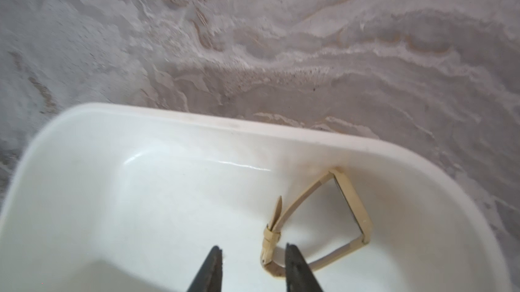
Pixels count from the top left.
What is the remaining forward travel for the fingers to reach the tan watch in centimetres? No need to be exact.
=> 3
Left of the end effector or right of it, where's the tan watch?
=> right
